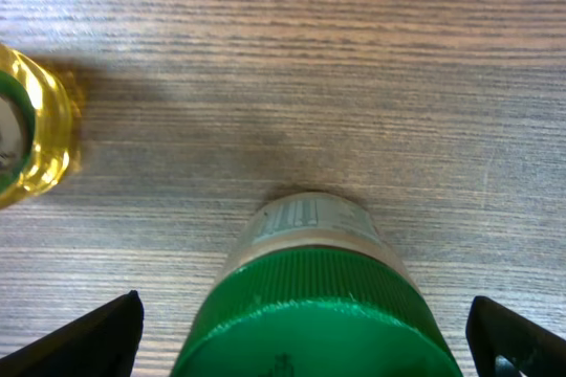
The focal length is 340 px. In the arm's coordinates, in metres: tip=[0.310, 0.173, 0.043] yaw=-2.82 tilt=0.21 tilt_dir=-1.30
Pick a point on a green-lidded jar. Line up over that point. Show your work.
Green-lidded jar: pixel (313, 310)
Where the gripper would land: (303, 240)
Offset right in the image ~ 0.002 m
Offset up in the image ~ 0.018 m (measured in the arm's xy plane; from this camera angle, the point appears below the landing spot)
Image right, in the arm's axes = (cos(yaw), sin(yaw)) = (cos(-2.82), sin(-2.82)) = (-0.949, -0.316)
Image up, in the arm's axes = (-sin(yaw), cos(yaw)) = (0.316, -0.949)
Move = offset right * image right + offset up * image up = 0.002 * (-0.949, -0.316) + 0.018 * (0.316, -0.949) = (0.004, -0.018) m
New position = tip + move = (0.310, 0.173) + (0.004, -0.018) = (0.314, 0.155) m
Length of the move = sqrt(0.004**2 + (-0.018)**2) = 0.018 m
Lined up before the move (within 0.02 m)? 0.018 < 0.02, so yes
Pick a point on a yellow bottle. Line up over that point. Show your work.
Yellow bottle: pixel (25, 108)
Where the gripper would land: (303, 240)
Offset right in the image ~ -0.094 m
Offset up in the image ~ 0.056 m
Image right, in the arm's axes = (cos(yaw), sin(yaw)) = (cos(-2.82), sin(-2.82)) = (-0.949, -0.316)
Image up, in the arm's axes = (-sin(yaw), cos(yaw)) = (0.316, -0.949)
Move = offset right * image right + offset up * image up = -0.094 * (-0.949, -0.316) + 0.056 * (0.316, -0.949) = (0.107, -0.023) m
New position = tip + move = (0.310, 0.173) + (0.107, -0.023) = (0.417, 0.150) m
Length of the move = sqrt(0.107**2 + (-0.023)**2) = 0.109 m
Lined up before the move (within 0.02 m)? 0.109 >= 0.02, so no
